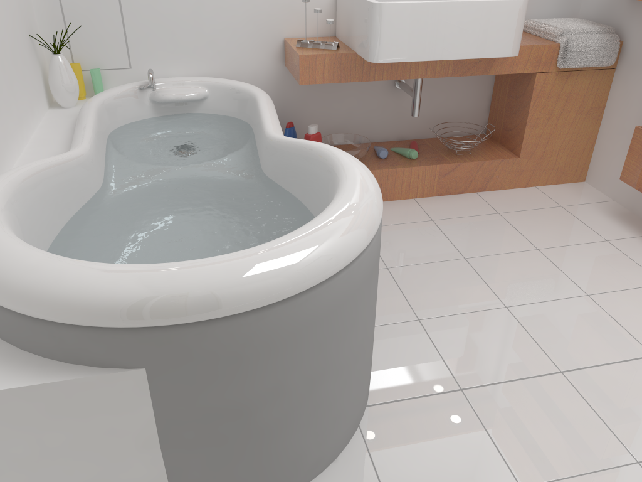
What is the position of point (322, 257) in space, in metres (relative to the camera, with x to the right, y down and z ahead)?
(0.00, 0.03, 1.09)

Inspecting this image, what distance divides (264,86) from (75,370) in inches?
75.5

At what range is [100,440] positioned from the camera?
108 cm

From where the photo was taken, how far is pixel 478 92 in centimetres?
293

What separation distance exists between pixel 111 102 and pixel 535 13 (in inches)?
81.6

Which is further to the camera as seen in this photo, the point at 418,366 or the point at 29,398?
the point at 418,366

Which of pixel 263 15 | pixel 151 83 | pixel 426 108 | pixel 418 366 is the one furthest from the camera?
pixel 426 108

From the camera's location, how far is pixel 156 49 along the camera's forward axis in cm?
246

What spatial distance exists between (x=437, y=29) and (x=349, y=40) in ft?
1.34

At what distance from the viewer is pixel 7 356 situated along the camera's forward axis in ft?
3.41

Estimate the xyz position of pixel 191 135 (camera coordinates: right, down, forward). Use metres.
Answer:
(-0.52, -0.42, 2.23)

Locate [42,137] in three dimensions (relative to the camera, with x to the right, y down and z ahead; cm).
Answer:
(-102, -38, 204)

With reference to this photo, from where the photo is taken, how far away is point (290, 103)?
2.73m

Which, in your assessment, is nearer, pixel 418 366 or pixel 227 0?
pixel 418 366

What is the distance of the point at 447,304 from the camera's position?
6.56 ft

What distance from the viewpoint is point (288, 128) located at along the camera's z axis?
8.63 ft

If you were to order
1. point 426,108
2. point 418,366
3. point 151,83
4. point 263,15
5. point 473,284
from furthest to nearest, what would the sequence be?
1. point 426,108
2. point 263,15
3. point 151,83
4. point 473,284
5. point 418,366

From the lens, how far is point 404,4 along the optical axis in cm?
207

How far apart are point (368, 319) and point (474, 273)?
953 mm

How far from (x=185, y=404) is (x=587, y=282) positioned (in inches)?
65.6

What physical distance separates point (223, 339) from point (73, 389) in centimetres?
28

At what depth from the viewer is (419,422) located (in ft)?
5.04

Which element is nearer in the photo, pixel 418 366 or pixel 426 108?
pixel 418 366
